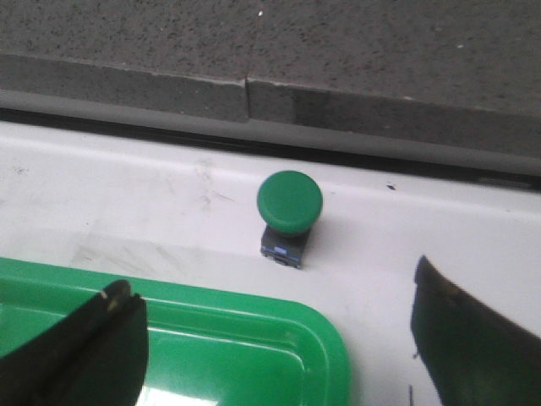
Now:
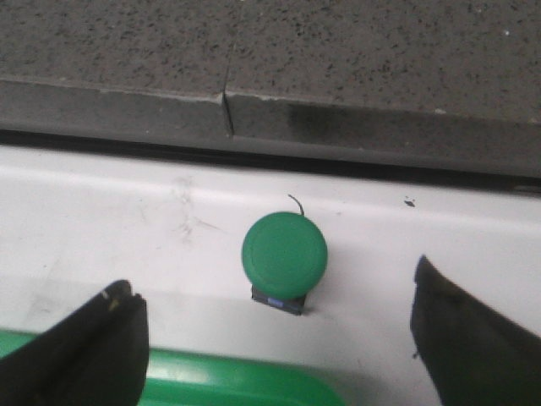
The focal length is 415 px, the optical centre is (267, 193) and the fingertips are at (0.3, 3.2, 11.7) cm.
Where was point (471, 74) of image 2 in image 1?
[432, 74]
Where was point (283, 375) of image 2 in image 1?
[285, 304]
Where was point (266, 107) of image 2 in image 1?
[278, 92]
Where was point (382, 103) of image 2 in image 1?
[365, 91]
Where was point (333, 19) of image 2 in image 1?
[329, 31]
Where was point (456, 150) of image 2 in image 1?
[424, 133]
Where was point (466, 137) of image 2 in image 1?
[429, 121]
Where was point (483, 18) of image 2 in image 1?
[442, 35]
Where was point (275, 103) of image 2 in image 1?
[285, 88]
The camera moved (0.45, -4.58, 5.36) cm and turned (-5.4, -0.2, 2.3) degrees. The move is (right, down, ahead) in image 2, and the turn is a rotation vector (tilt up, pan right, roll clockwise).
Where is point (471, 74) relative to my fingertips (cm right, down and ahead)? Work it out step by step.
Same point in image 1: (432, 74)
Lens distortion: small
Corrected for the turn = (432, 74) rotated by (5.4, 0.2, -2.3) degrees = (433, 23)
Parallax in y = 23 - 74 = -51 px
Pixels from centre = 23 - 193 = -170 px
Depth = (focal length * move down - pixels from centre * move ahead) / parallax = (415 * (-4.58) - (-170) * 5.36) / (-51) = (-1900.7 - (-911.2)) / (-51) = -989.5 / (-51) = 19.4 cm
Right of the camera ~ 9.4 cm
Down from the camera ~ -5.5 cm
From the fingertips = (right, down, depth) - fingertips = (9.4, -5.5, 19.4) - (0.3, 3.2, 11.7) = (9.1, -8.7, 7.7) cm
Between the fingers? no
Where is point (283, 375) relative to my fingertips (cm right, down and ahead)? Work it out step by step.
Same point in image 1: (285, 304)
Lens distortion: small
Corrected for the turn = (285, 304) rotated by (5.4, 0.2, -2.3) degrees = (290, 262)
Parallax in y = 262 - 375 = -113 px
Pixels from centre = 262 - 193 = 69 px
Depth = (focal length * move down - pixels from centre * move ahead) / parallax = (415 * (-4.58) - 69 * 5.36) / (-113) = (-1900.7 - 369.84) / (-113) = -2270.54 / (-113) = 20.1 cm
Right of the camera = (x - centre x) * depth / focal length = (283 - 267) * 20.1 / 415 = 0.8 cm
Down from the camera = (y - centre y) * depth / focal length = (375 - 193) * 20.1 / 415 = 8.8 cm
From the fingertips = (right, down, depth) - fingertips = (0.8, 8.8, 20.1) - (0.3, 3.2, 11.7) = (0.5, 5.6, 8.4) cm
Between the fingers? no
